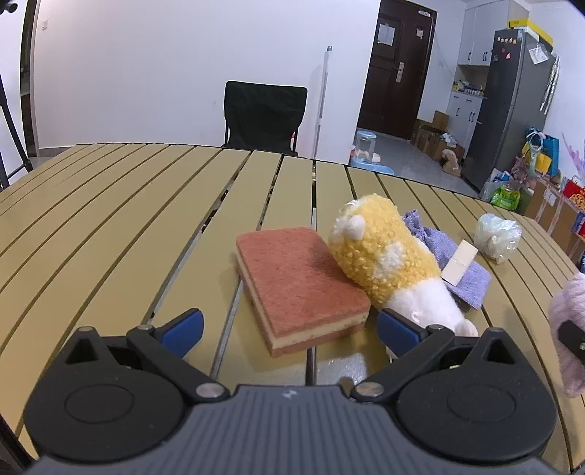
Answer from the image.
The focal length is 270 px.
Question: Does the camera see point (321, 20) from a shorter distance than point (378, 192)? (yes/no)
Answer: No

Question: Would you say point (408, 283) or point (376, 191) is farther from the camera?
Answer: point (376, 191)

Question: Looking at this photo, what's the depth of point (426, 346) in cm? Round it. Just the number.
Answer: 8

Question: Depth estimate for point (249, 181), please. (Unit: cm) Round it. Just the number.
Answer: 39

